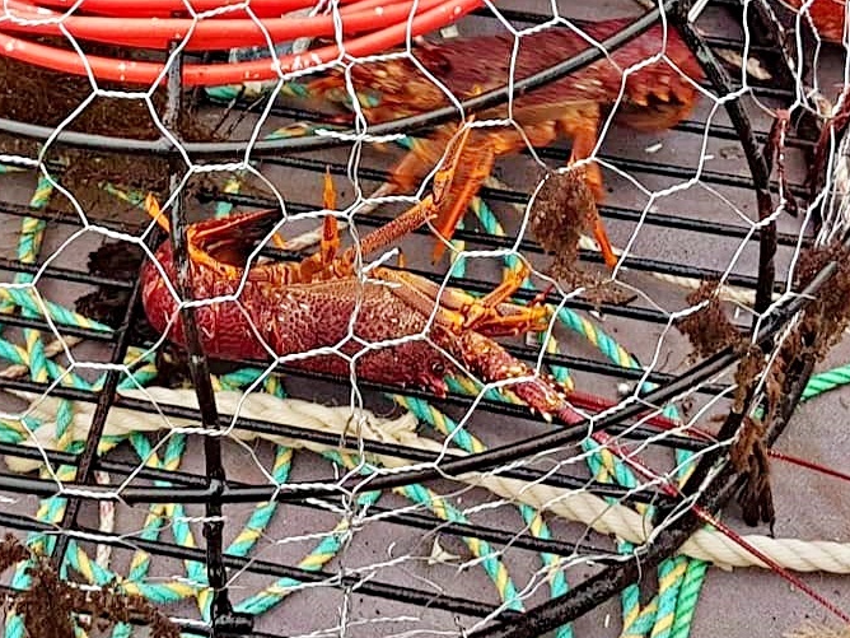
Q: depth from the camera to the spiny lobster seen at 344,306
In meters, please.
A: 1.42 metres
